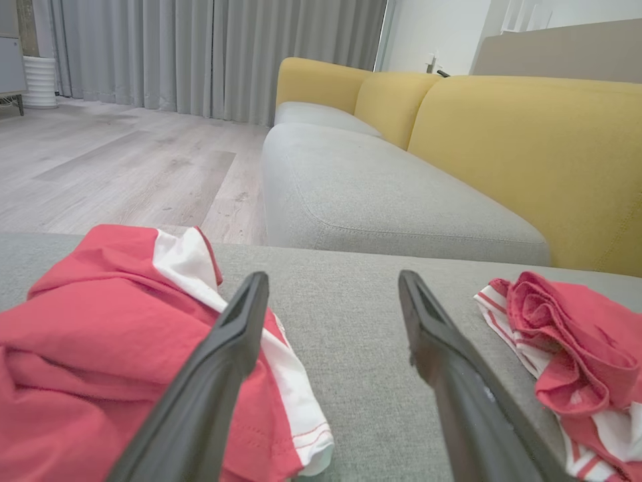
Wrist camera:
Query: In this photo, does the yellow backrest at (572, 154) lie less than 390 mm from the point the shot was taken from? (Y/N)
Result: N
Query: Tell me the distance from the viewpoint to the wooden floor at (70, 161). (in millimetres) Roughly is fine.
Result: Somewhere near 1566 mm.
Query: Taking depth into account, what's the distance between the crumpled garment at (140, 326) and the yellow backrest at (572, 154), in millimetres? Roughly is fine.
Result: Approximately 881 mm.
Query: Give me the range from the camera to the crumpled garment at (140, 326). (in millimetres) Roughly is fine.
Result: Roughly 144 mm.
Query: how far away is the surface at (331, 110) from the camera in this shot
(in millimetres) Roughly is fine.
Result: Maybe 2304 mm.
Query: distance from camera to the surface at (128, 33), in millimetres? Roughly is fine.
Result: The camera is 2928 mm from the surface at (128, 33).
